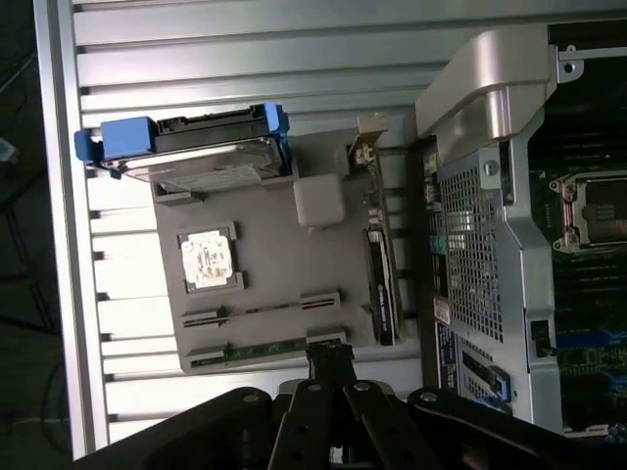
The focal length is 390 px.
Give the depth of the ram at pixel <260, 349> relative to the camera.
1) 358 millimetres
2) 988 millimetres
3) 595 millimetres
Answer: 1
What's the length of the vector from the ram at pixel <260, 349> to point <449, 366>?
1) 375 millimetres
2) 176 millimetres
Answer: 2
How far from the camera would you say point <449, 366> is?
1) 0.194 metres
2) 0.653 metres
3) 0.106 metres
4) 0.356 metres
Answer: 4
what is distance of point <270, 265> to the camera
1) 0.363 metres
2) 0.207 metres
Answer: 1
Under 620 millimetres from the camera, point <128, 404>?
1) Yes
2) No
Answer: 1
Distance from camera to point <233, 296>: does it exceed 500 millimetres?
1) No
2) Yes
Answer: 1
